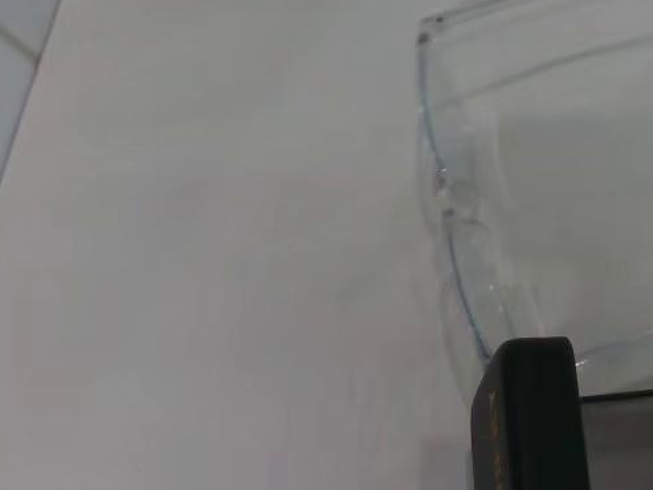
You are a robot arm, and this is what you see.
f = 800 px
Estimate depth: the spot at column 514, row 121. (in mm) roughly 439 mm
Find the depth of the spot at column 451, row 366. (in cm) roughly 40.3 cm
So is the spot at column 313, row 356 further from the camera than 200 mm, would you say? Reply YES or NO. YES
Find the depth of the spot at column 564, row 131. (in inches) roughly 16.8 in
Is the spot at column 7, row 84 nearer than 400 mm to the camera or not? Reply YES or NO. NO
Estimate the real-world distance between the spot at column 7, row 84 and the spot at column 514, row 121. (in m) roughly 0.343 m
